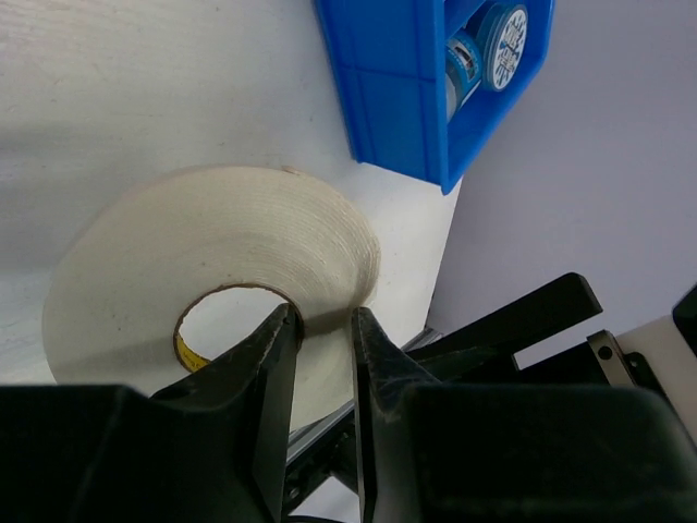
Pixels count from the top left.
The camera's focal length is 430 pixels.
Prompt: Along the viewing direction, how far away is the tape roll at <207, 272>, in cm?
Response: approx. 12.4 cm

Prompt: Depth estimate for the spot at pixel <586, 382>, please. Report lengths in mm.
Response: approx. 208 mm

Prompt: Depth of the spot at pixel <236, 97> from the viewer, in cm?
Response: approx. 24.3 cm

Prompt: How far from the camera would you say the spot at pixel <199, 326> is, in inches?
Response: approx. 11.2 in

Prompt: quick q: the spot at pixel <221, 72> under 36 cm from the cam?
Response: yes

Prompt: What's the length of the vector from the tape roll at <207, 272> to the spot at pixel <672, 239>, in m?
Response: approx. 0.590 m

